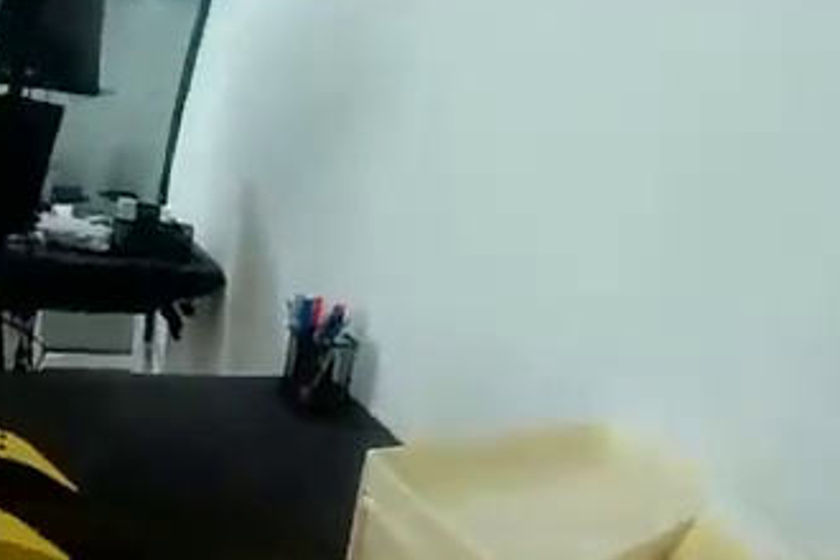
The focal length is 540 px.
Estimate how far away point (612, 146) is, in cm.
40.9
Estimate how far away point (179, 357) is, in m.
1.736
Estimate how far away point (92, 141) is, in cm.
203.3
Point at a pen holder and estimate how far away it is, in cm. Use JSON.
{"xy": [316, 385], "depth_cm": 67.5}
